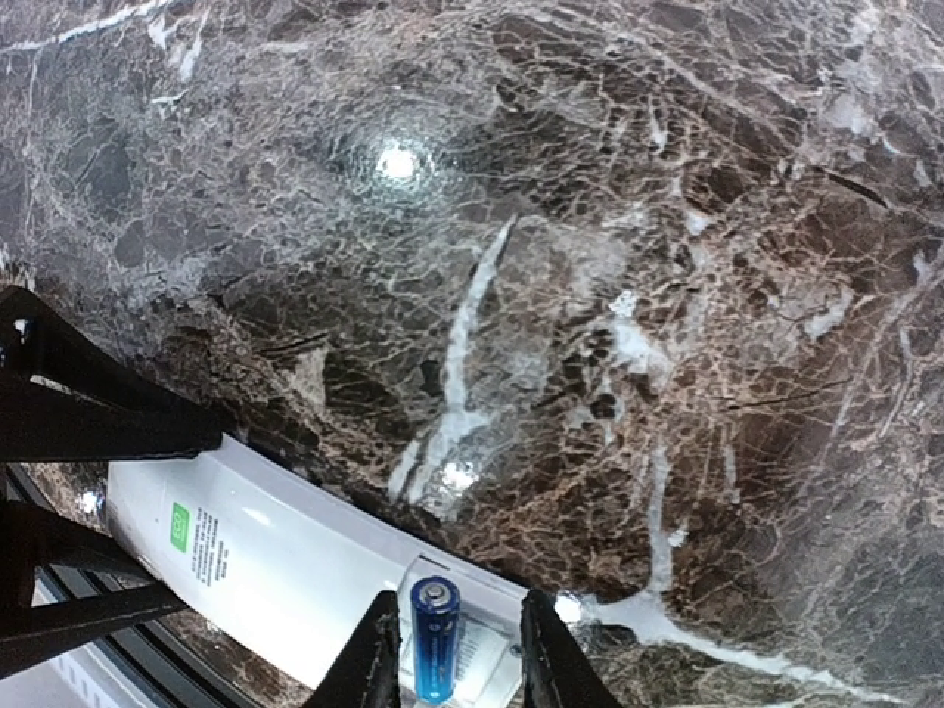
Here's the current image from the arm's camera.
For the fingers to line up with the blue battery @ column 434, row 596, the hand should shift 0.5 cm to the left.
